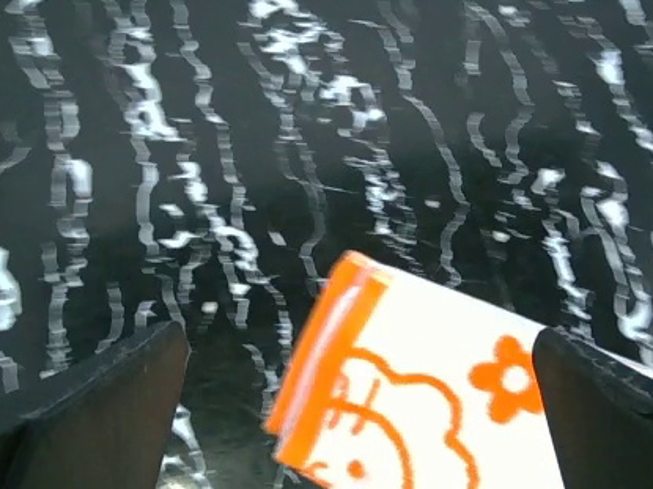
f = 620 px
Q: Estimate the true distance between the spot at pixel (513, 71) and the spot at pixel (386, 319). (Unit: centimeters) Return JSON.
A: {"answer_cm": 20.4}
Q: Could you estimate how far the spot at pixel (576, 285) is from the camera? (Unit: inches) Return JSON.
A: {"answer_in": 15.0}
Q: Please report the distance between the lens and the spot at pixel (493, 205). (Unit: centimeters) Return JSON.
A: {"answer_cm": 39.7}
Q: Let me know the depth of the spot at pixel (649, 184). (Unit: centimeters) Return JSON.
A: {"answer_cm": 40.2}
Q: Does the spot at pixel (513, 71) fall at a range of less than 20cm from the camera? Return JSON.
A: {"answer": false}
